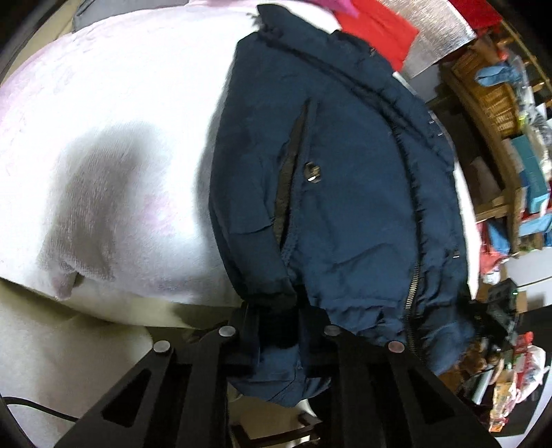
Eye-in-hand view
Is the spot at (114, 120) more distant from the camera than 9.8 cm?

Yes.

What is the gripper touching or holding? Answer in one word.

Fabric

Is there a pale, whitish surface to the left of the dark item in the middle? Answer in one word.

Yes

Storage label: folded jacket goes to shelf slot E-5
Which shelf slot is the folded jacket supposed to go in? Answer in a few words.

Shelf slot E-5

Now determine: point (261, 290) or point (296, 92), which is farther from the camera?

point (296, 92)

By how much does the camera's distance to point (362, 127) exceed its distance to the small metal snap at (312, 174) in centimeters? Digits only.

3.9

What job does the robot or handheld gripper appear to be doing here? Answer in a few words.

Folding or handling clothing

I'm trying to tell which is farther from the camera, point (290, 353) or point (191, 190).

point (191, 190)

